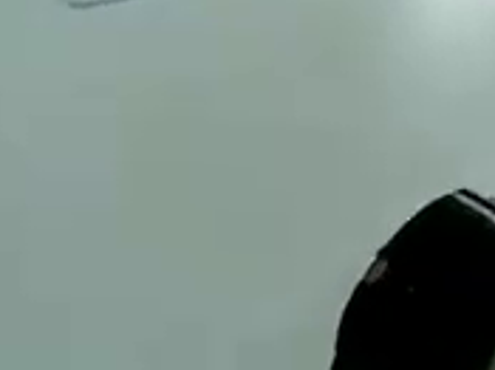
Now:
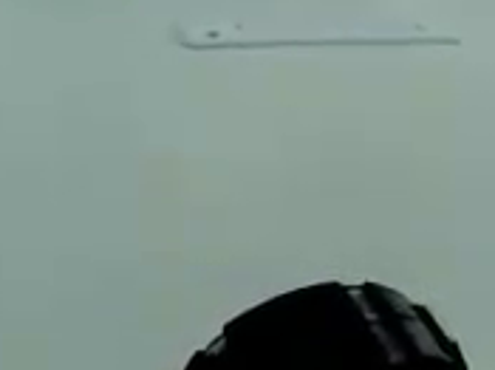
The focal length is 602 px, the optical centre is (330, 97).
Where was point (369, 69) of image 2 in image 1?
[254, 2]
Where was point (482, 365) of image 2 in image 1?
hidden
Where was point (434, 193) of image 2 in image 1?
[370, 108]
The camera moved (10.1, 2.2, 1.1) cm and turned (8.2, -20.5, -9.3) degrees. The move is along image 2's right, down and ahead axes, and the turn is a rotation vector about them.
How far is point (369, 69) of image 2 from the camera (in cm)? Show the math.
Match in image 1: (254, 2)
Lens distortion: small
With the camera's turn undone = (254, 2) rotated by (-8.2, 20.5, 9.3) degrees = (481, 95)
Disparity in x = 481 - 369 = 112 px
Pixels from centre = 481 - 330 = 151 px
Depth = (focal length * move right - pixels from centre * move ahead) / disparity = (602 * 10.1 - 151 * 1.1) / 112 = (6080.2 - 166.1) / 112 = 5914.1 / 112 = 52.8 cm
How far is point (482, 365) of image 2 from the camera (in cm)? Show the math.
Match in image 1: hidden, so can't triangulate
Depth by eye: about 24.3 cm
